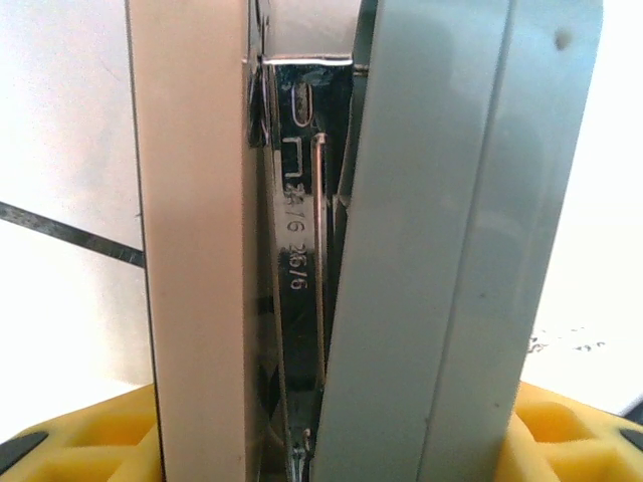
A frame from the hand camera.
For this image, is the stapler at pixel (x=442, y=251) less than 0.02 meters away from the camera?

No

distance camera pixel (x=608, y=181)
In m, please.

0.084 meters

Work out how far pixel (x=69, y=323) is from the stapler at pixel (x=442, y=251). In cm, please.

8.8 centimeters

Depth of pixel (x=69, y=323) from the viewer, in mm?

94 millimeters

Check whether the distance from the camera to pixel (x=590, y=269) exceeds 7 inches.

No

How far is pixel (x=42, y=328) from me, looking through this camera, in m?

0.094 meters

